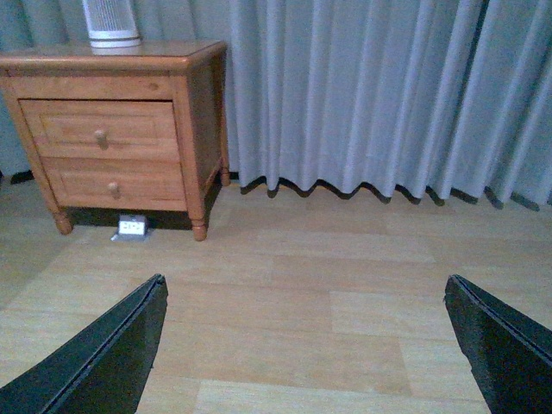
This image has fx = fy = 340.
Q1. Is the spot at pixel (330, 99) nearer to the point the photo was taken from than the spot at pixel (51, 379)?
A1. no

Q2. Is the spot at pixel (461, 279) more distant from the camera than 6.5 cm?
A2. yes

Q3. What's the depth of the spot at pixel (514, 128) in this frame?
A3. approx. 106.2 cm

